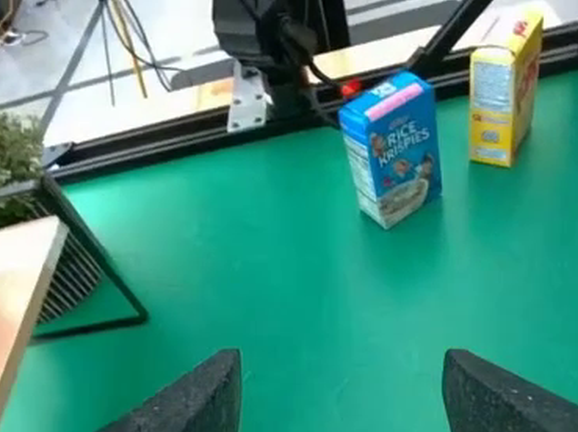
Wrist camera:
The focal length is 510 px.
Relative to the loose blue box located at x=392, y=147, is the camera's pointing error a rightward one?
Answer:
no
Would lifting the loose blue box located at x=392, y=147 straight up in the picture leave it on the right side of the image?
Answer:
yes
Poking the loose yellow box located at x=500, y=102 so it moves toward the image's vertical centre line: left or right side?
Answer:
right
